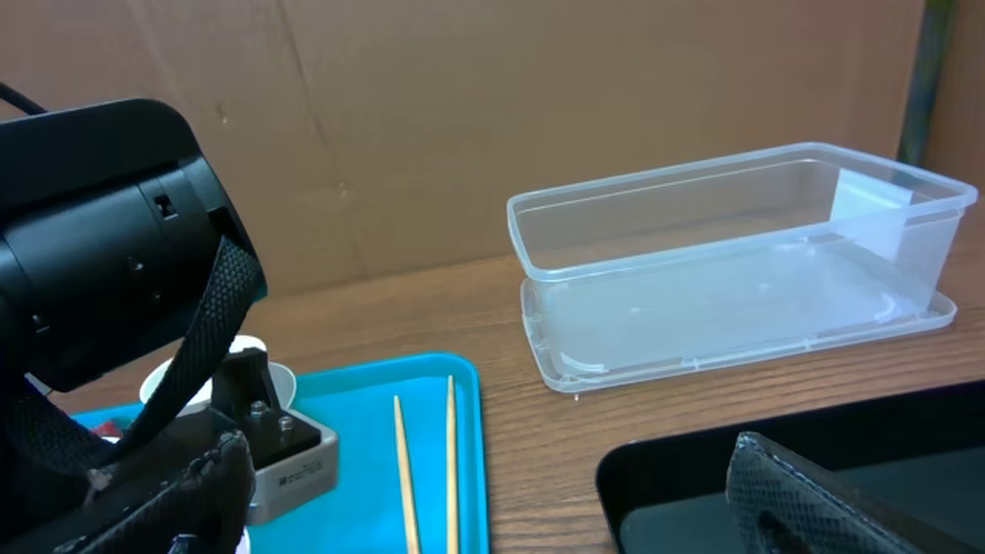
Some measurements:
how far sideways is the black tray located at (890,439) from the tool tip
right 22.2cm

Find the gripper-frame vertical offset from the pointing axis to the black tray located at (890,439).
down 12.5cm

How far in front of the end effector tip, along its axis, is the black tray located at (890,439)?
approximately 14.1cm

